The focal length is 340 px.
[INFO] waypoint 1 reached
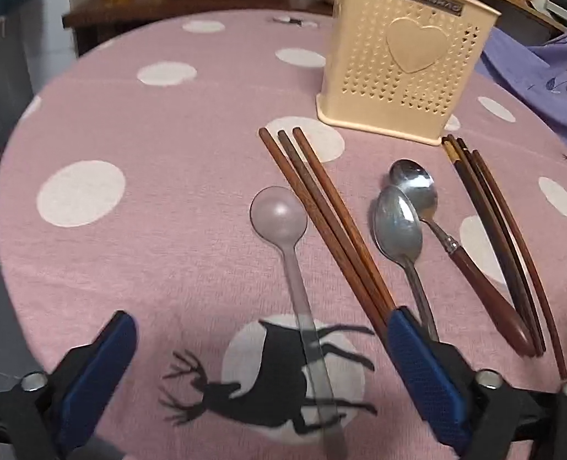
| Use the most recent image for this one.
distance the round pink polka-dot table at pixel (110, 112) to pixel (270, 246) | 21.4 cm |
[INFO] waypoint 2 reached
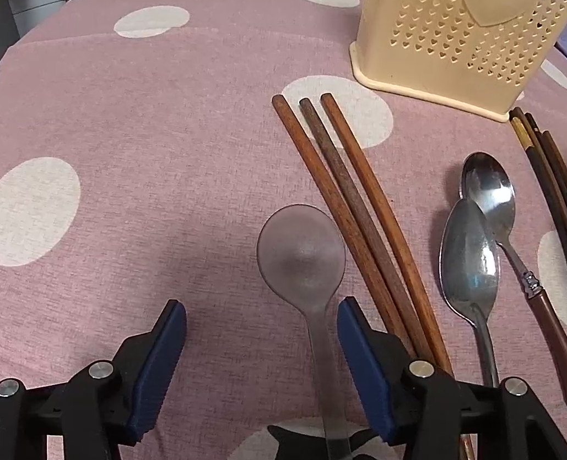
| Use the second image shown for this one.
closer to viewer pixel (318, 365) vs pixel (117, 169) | pixel (318, 365) |
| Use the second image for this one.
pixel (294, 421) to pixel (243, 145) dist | 13.4 cm |
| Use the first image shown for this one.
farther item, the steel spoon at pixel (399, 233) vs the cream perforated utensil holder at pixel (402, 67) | the cream perforated utensil holder |
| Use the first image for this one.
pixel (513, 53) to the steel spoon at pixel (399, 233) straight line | 85.1 cm |
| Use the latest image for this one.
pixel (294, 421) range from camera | 11.1 cm |
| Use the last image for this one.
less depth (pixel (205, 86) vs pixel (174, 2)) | pixel (205, 86) |
